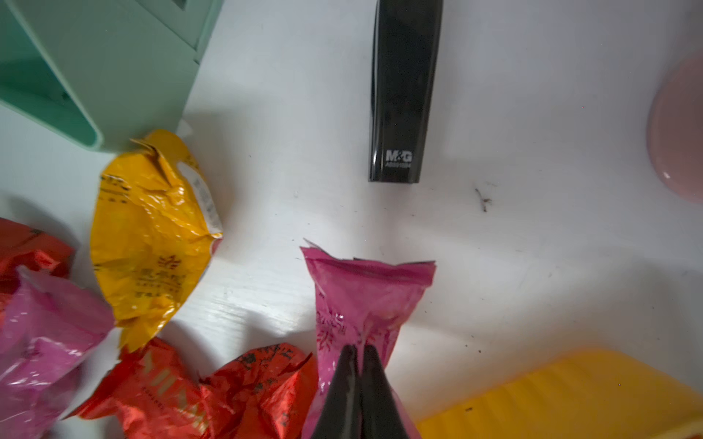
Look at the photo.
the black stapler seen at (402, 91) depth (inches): 4.6
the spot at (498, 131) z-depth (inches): 6.1
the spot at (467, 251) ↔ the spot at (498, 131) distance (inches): 2.9
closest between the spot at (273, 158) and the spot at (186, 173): spot at (186, 173)
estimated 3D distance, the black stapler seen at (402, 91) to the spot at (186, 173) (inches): 4.5
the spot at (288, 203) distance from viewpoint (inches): 6.3
